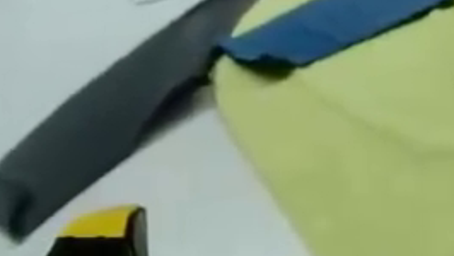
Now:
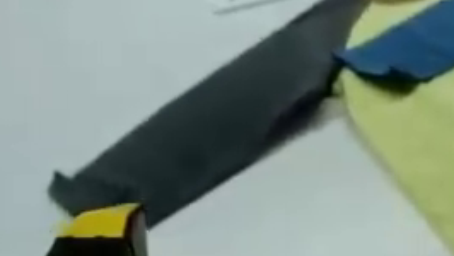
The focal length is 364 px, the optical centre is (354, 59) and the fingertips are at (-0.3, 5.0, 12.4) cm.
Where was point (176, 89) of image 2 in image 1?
[78, 85]
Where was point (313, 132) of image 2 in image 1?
[187, 121]
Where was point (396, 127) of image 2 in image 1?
[263, 113]
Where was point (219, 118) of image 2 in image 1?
[109, 109]
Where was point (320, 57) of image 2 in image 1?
[203, 45]
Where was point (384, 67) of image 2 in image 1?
[259, 53]
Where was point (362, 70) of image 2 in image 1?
[240, 57]
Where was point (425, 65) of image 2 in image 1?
[306, 50]
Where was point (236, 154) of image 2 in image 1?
[116, 147]
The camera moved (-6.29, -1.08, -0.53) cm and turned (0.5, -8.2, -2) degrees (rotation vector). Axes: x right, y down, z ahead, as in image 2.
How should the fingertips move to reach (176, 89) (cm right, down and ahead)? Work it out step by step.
Match in image 1: (78, 85)
Lens distortion: too large to triangulate
Estimated depth ~ 32.7 cm
Right of the camera ~ -17.5 cm
Down from the camera ~ 3.0 cm
Offset = (right, down, depth) - fingertips = (-17.5, 3.0, 32.7) - (-0.3, 5.0, 12.4) = (-17.2, -2.0, 20.3) cm
Would closing now pinch that exact spot? no
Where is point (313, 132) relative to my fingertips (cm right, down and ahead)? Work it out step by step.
Match in image 1: (187, 121)
Lens distortion: too large to triangulate
Estimated depth ~ 28.4 cm
Right of the camera = (x - centre x) * depth / focal length = (313 - 354) * 28.4 / 364 = -3.2 cm
Down from the camera = (y - centre y) * depth / focal length = (132 - 59) * 28.4 / 364 = 5.7 cm
Offset = (right, down, depth) - fingertips = (-3.2, 5.7, 28.4) - (-0.3, 5.0, 12.4) = (-2.9, 0.7, 16.0) cm
Would closing now pinch that exact spot? no
